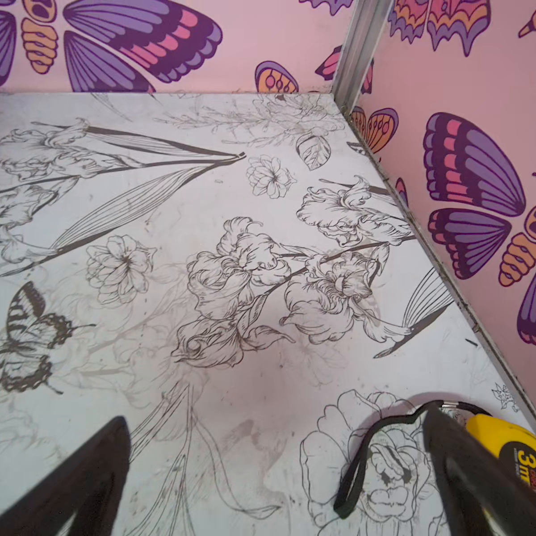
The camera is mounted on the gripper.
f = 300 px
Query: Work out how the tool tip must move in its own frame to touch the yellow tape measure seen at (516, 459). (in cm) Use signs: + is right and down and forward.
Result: 15.9, 11.2, 5.9
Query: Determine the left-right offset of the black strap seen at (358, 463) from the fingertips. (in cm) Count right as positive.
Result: 5.6
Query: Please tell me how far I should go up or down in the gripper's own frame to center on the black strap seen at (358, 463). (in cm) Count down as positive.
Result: 11.6
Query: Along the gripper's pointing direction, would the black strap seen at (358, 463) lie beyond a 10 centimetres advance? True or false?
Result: false
